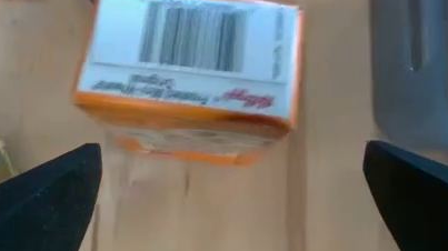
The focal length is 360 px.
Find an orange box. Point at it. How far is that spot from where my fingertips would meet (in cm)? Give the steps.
Where the fingertips would meet: at (242, 162), depth ≈ 10.9 cm
Orange box: at (189, 76), depth ≈ 11.1 cm
Forward = object depth − fingertip depth = 11.1 − 10.9 = 0.2 cm
Right of the fingertips ≈ -1.6 cm
Down from the fingertips ≈ -2.6 cm
Distance = √(forward² + right² + down²) = √(0.2² + (-1.6)² + (-2.6)²) = 3.1 cm
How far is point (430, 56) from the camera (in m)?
0.172
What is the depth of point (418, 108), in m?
0.181
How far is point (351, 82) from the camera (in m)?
0.240
